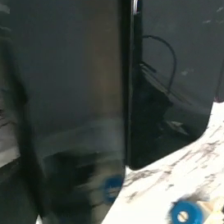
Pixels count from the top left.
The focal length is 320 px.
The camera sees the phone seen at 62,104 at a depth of 5.0 in.
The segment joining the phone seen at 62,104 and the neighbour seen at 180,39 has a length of 3.0 in.
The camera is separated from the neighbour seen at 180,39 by 6.5 in.
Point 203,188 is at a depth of 11.9 in.
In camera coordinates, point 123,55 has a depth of 5.8 in.
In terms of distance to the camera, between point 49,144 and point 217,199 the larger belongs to point 217,199.
